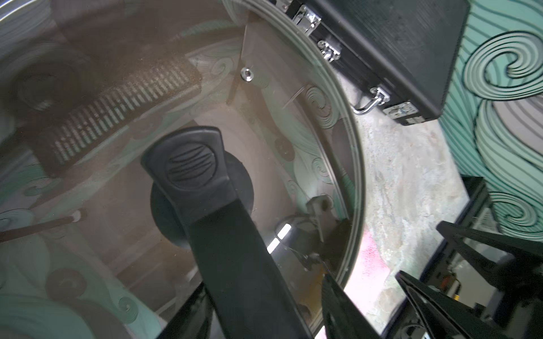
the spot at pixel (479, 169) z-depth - 45cm
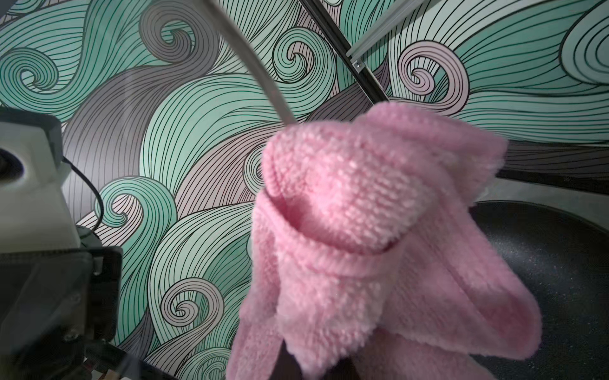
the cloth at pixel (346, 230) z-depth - 5cm
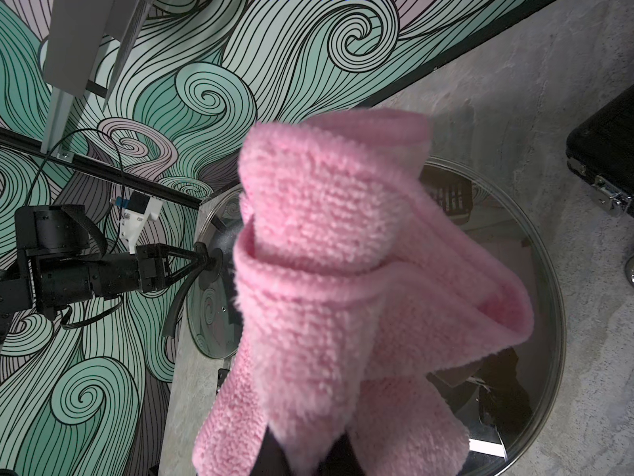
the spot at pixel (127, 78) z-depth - 49cm
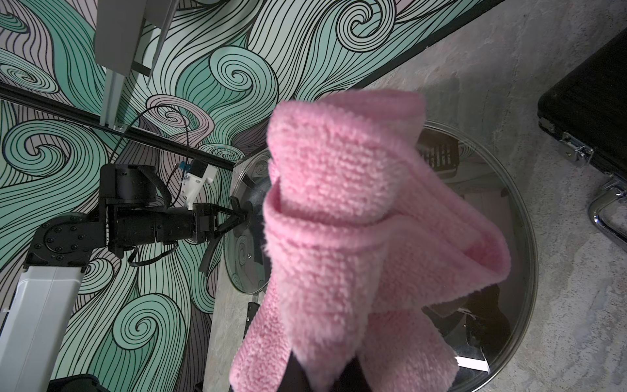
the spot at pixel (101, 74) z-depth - 53cm
